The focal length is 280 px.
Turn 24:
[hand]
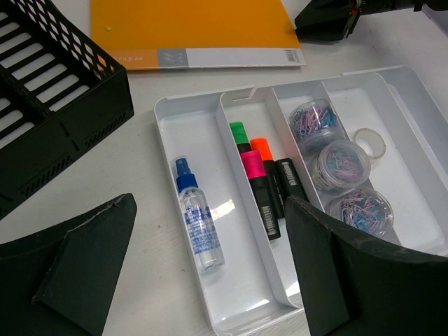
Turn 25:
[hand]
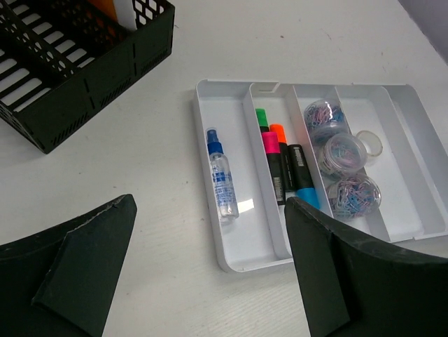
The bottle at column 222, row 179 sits 36 centimetres from the camera.
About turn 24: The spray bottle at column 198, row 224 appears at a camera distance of 29 centimetres.
